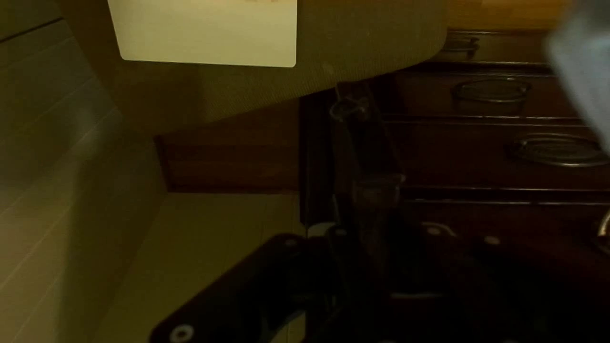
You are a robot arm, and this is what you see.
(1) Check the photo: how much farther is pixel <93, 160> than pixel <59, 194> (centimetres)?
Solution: 9.7 centimetres
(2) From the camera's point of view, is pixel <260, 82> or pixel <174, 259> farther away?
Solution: pixel <174, 259>
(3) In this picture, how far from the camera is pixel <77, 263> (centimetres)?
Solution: 66.6 centimetres
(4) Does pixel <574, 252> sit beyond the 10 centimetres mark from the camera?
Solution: yes
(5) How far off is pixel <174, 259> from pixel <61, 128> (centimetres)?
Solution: 42.8 centimetres
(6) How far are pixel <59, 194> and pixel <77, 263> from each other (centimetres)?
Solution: 14.6 centimetres
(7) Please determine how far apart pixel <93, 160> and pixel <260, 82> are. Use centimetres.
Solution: 48.0 centimetres
